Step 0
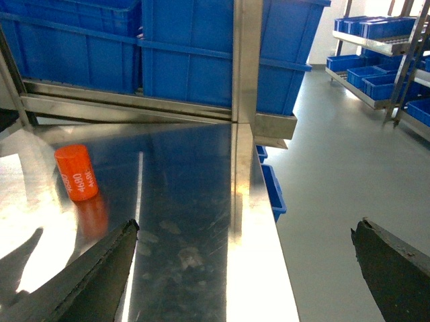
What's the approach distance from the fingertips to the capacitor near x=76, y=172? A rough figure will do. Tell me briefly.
277 mm more.
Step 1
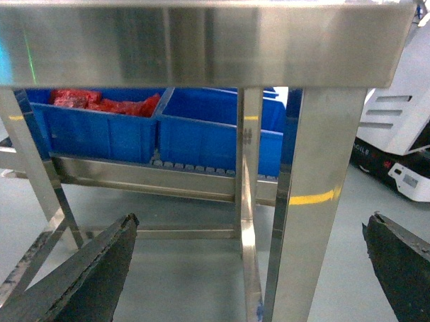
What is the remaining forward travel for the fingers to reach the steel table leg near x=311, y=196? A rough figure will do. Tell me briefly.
79 mm forward.
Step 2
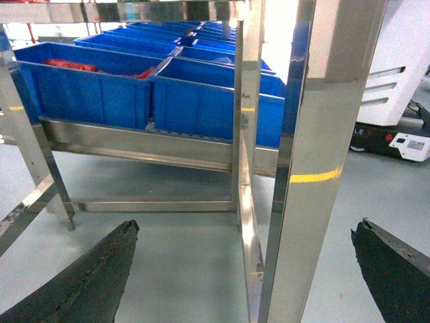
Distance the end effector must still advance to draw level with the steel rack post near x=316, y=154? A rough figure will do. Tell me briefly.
86 mm from the fingertips.
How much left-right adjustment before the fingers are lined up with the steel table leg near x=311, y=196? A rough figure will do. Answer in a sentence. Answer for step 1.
My estimate is 50 mm to the right.
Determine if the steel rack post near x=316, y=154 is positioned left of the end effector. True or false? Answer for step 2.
false
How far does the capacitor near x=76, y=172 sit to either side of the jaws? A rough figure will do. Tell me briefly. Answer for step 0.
About 236 mm to the left.
